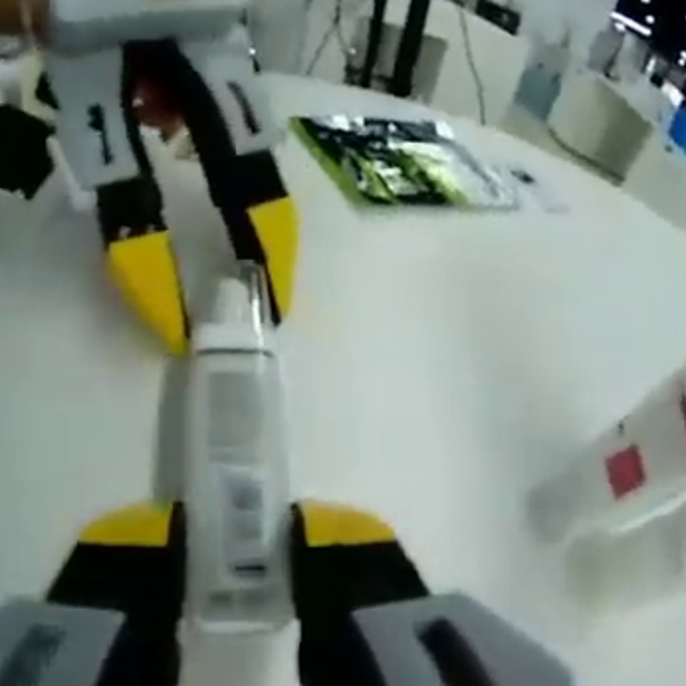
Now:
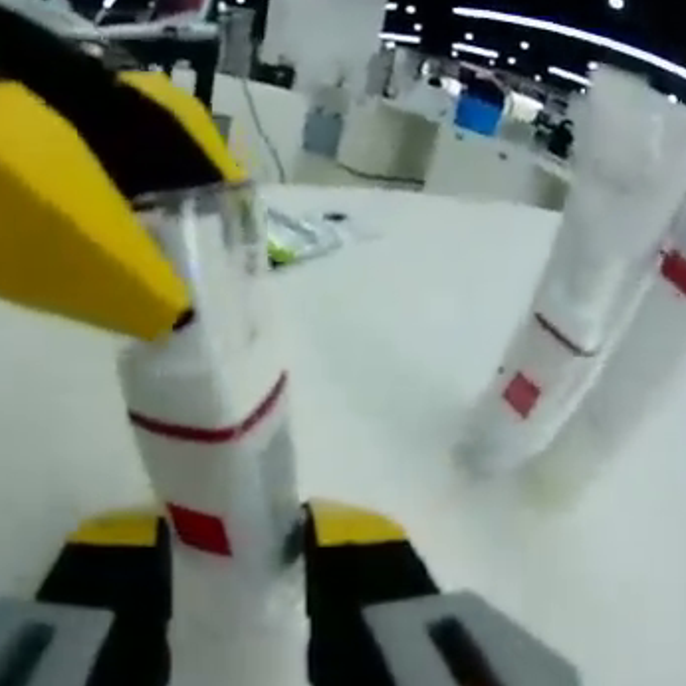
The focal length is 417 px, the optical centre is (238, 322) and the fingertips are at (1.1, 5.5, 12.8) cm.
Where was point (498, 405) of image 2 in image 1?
[596, 469]
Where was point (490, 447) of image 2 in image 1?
[568, 510]
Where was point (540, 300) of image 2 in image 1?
out of view
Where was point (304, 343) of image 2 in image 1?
[440, 302]
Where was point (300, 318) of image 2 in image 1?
[449, 276]
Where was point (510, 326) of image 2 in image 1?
[652, 382]
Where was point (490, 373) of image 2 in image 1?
[609, 425]
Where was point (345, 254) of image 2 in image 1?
[521, 221]
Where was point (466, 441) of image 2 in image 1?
[548, 490]
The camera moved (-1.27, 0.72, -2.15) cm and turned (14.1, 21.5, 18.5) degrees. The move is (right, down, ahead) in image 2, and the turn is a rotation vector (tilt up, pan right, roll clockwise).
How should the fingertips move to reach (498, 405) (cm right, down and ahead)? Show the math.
Match in image 1: (596, 469)
Lens distortion: too large to triangulate
Estimated depth ≈ 15.0 cm
Right of the camera ≈ 11.1 cm
Down from the camera ≈ 3.5 cm
Offset = (right, down, depth) - fingertips = (11.1, 3.5, 15.0) - (1.1, 5.5, 12.8) = (10.0, -2.0, 2.2) cm
Between the fingers? no
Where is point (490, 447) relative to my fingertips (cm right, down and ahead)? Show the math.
Match in image 1: (568, 510)
Lens distortion: too large to triangulate
Estimated depth ≈ 15.4 cm
Right of the camera ≈ 11.1 cm
Down from the camera ≈ 5.5 cm
Offset = (right, down, depth) - fingertips = (11.1, 5.5, 15.4) - (1.1, 5.5, 12.8) = (10.0, 0.0, 2.6) cm
Between the fingers? no
